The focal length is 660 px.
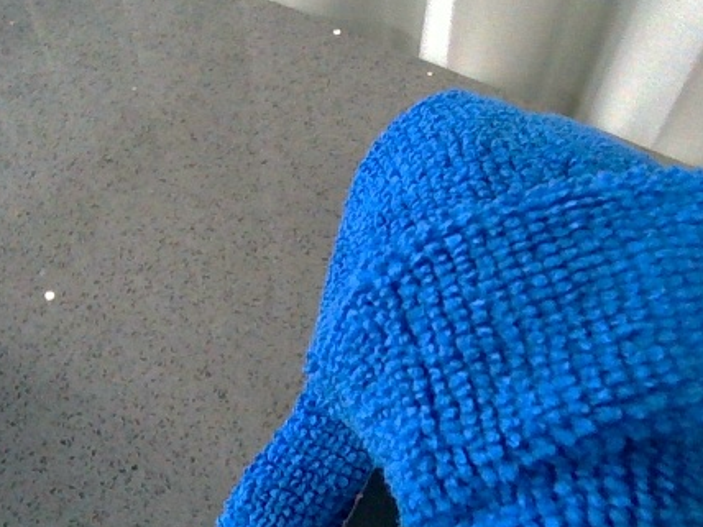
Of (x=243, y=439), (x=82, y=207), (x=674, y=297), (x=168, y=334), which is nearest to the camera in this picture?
(x=674, y=297)

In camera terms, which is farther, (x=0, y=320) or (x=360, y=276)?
(x=0, y=320)

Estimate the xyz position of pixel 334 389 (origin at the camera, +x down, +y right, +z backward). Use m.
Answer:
(0.014, -0.002, -0.072)

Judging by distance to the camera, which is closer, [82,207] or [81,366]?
[81,366]

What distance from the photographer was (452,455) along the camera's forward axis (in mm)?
60

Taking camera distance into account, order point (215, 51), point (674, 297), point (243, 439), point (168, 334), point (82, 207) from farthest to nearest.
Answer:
point (215, 51), point (82, 207), point (168, 334), point (243, 439), point (674, 297)

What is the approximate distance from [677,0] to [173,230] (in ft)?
1.054

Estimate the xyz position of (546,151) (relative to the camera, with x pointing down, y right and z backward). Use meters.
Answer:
(-0.013, 0.023, -0.077)

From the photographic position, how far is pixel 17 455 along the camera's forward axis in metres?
0.311

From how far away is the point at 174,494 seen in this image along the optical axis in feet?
0.981

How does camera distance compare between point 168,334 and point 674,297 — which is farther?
point 168,334

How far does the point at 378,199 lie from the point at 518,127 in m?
0.020

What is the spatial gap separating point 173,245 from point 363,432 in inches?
13.18

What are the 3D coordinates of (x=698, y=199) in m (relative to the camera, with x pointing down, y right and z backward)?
(-0.006, 0.035, -0.065)

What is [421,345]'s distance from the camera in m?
0.064

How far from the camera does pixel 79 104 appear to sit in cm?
45.8

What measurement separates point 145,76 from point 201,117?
0.062 m

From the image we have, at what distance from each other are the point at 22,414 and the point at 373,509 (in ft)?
0.990

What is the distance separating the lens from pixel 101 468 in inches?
12.07

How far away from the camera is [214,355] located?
0.342 meters

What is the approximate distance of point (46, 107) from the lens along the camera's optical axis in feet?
1.497

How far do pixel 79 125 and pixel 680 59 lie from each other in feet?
1.264

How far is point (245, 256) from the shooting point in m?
0.381
